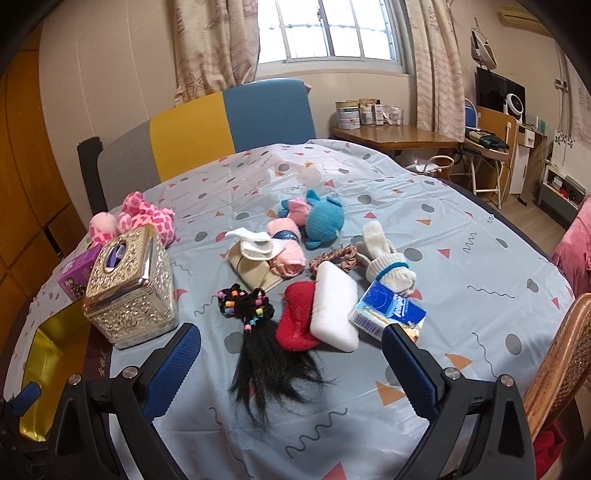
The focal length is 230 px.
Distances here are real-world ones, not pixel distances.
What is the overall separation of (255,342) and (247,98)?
1.007 meters

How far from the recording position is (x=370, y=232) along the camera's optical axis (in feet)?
0.977

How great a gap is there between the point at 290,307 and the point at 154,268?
0.602 ft

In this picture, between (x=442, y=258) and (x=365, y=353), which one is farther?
(x=442, y=258)

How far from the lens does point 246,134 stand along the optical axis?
876 millimetres

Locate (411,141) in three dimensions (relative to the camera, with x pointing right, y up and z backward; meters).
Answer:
(0.521, 0.502, -0.781)

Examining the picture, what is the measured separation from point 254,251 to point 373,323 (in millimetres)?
180

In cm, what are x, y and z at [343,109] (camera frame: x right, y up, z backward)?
(28.9, 80.7, -101.8)

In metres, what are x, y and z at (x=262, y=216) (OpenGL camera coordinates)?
(-0.058, 0.087, -0.469)

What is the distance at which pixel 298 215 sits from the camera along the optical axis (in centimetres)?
39.3

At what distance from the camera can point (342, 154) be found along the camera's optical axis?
2.249 ft

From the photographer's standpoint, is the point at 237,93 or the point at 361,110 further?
the point at 361,110

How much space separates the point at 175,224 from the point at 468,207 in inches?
28.69

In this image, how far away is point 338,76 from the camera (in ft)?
3.298

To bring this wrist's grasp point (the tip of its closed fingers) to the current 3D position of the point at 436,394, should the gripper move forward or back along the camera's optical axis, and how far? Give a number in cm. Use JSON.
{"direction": "back", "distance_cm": 7.4}

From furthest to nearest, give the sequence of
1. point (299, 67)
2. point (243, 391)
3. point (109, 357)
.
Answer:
point (299, 67), point (109, 357), point (243, 391)

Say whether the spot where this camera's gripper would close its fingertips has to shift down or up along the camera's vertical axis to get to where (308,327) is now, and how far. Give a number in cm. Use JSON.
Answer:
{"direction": "down", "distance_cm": 3.9}

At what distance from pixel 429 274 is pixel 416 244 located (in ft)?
0.238

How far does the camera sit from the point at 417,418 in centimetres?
14.5

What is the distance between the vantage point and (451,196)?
436 mm

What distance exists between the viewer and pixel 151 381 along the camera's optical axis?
61mm

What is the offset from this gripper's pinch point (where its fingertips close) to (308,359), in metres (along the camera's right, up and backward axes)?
(0.018, -0.070, -0.092)

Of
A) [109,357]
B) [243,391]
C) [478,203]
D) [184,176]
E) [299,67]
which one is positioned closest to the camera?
[243,391]

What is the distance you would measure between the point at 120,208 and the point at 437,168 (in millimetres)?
1484

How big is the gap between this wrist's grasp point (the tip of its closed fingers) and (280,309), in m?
0.160

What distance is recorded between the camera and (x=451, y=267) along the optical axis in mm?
283

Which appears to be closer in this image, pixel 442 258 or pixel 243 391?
pixel 243 391
